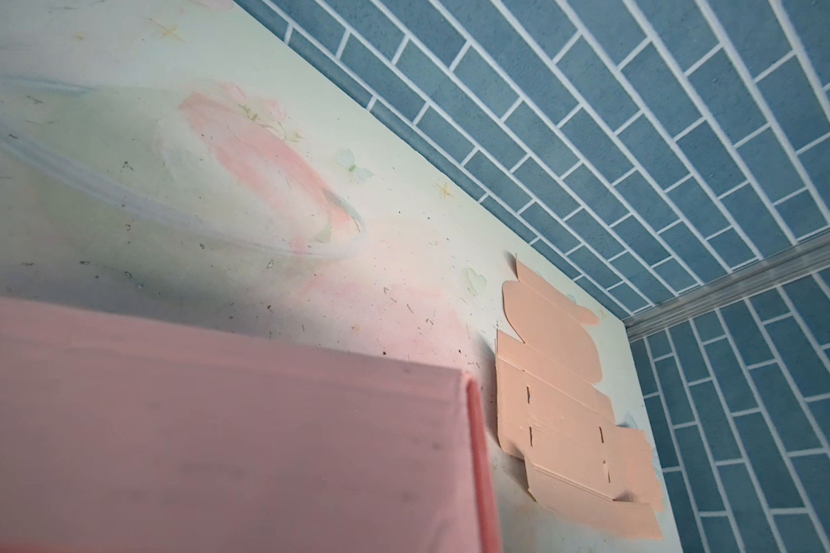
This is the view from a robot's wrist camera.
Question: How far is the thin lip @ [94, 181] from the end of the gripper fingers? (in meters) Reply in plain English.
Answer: Measured at the fingertips, my distance to the thin lip @ [94, 181] is 0.28 m.

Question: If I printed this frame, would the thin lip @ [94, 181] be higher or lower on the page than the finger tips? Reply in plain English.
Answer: The thin lip @ [94, 181] is higher in the frame.

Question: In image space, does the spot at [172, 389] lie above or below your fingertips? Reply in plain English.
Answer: The spot at [172, 389] appears above the fingertips in the image.

